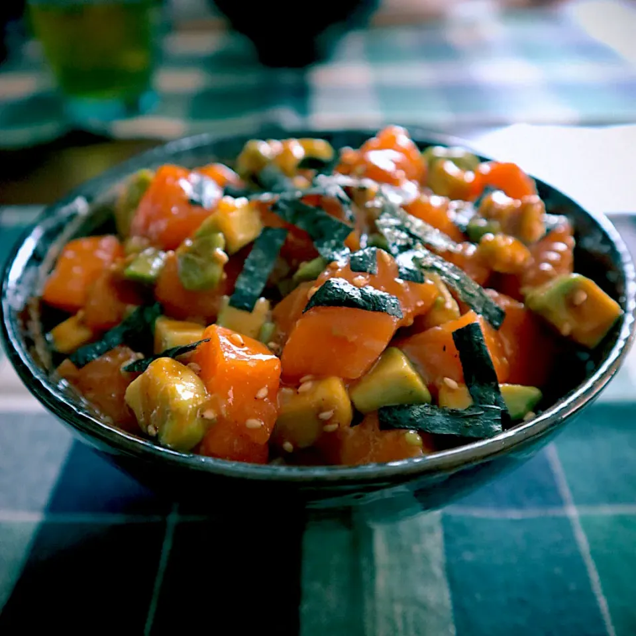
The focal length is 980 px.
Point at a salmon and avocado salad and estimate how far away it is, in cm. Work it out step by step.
Location: (324, 305)
Endpoints: (42, 301), (614, 301)
Size in the image = 614 − 42 = 572 px
Real size ≈ 14.4 cm
Depth = focal length × real size / size in the image = 980 × 14.4 / 572 = 24.7 cm
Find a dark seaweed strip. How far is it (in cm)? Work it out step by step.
Location: (442, 420)
Endpoints: (377, 416), (501, 423)
Size in the image = √((501 − 377)² + (423 − 416)²) = 124 px
Real size ≈ 2.8 cm
Depth = focal length × real size / size in the image = 980 × 2.8 / 124 = 22.1 cm
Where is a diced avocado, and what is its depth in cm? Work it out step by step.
Location: (575, 308)
Endpoints: (530, 289), (613, 323)
Size in the image = √((613 − 530)² + (323 − 289)²) = 90 px
Real size ≈ 2.2 cm
Depth = focal length × real size / size in the image = 980 × 2.2 / 90 = 24.0 cm
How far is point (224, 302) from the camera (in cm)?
24.7
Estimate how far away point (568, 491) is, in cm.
26.3
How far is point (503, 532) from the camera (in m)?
0.251
